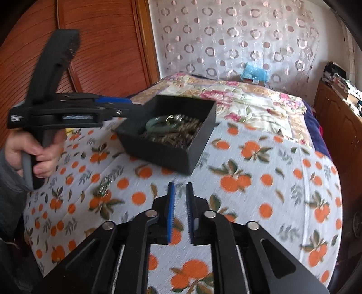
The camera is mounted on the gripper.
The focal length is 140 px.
Operator: Pixel (145, 47) and the orange-print cloth @ (271, 180): which of them is farther from the lens? Reply in plain English.
Robot: I'd go with pixel (145, 47).
Operator: Camera-to-pixel (248, 153) range? Reply in plain English.
Robot: It's 20.8cm away.
Operator: From where this photo was taken, how far away is pixel (125, 195)? Reply in plain English.
Robot: About 18.4cm from the camera.
Operator: Depth check: which is nearer the camera, the black open box @ (167, 151) or pixel (109, 112)? Reply in plain English.
Robot: Pixel (109, 112), by the look of it.
Operator: Where along the depth axis is pixel (193, 94), counting from the camera? Reply in plain English.
Robot: The depth is 103.3cm.
Operator: Pixel (113, 109) vs pixel (204, 82): is the first one farther from the camera? Reply YES or NO.
Robot: NO
Operator: What's the distance between the orange-print cloth @ (271, 180) and the black open box @ (167, 151)? Reply in plain English.
Robot: roughly 15.5cm
